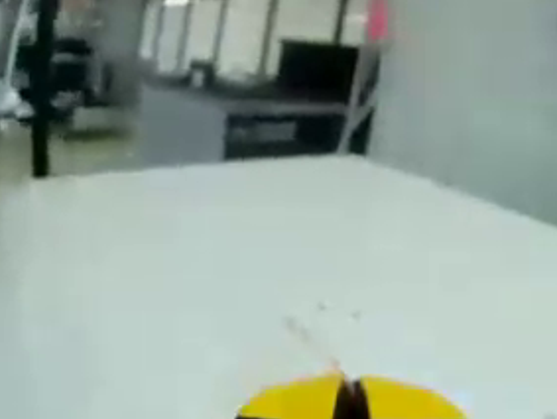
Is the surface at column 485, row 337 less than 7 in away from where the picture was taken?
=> No.
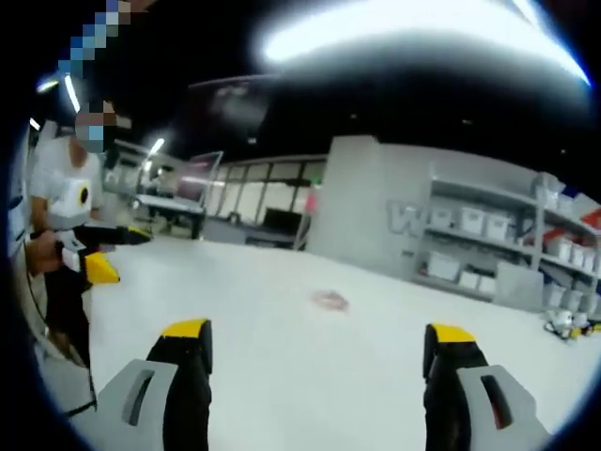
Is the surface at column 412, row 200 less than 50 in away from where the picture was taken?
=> No.
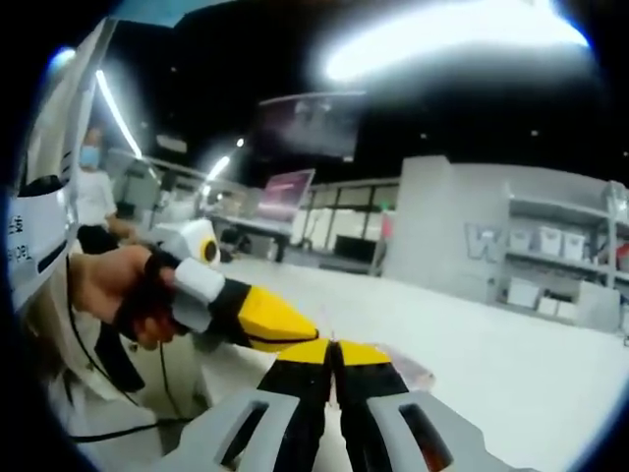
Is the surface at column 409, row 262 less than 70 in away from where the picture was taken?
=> No.
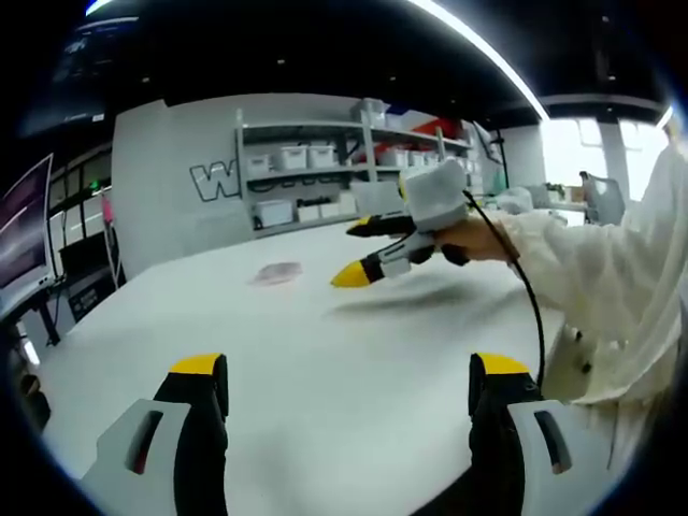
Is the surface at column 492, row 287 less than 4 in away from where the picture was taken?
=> No.
